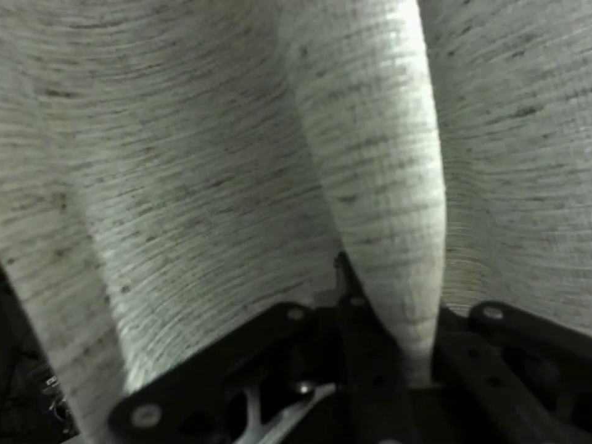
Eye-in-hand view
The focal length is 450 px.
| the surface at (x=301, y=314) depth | 4.7 in |
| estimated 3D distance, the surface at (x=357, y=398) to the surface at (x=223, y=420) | 1.0 in |
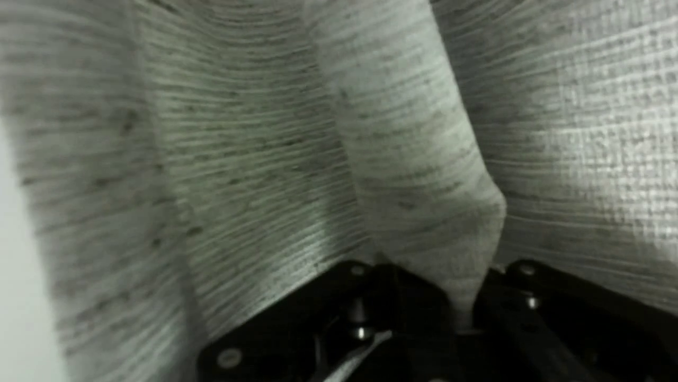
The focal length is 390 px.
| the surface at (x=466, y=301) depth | 4.1 in |
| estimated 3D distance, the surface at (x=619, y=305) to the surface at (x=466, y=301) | 1.6 in |
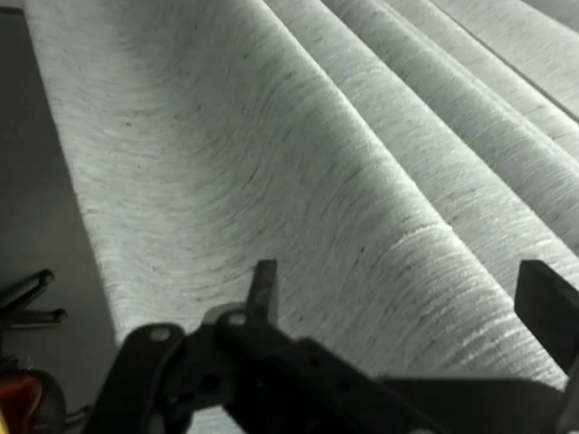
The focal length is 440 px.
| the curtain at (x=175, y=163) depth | 13.9 in |
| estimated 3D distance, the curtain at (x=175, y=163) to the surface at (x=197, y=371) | 10.4 in |
